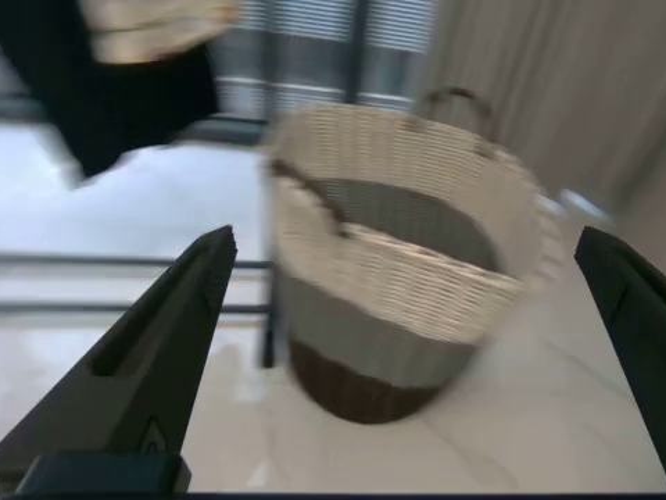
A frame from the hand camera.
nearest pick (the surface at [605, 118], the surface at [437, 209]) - The surface at [437, 209].
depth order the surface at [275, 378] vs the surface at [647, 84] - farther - The surface at [647, 84].
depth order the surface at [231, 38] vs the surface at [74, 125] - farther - The surface at [231, 38].
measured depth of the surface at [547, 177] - 4.6 feet.
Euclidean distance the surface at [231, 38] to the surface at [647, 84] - 4.1 feet.
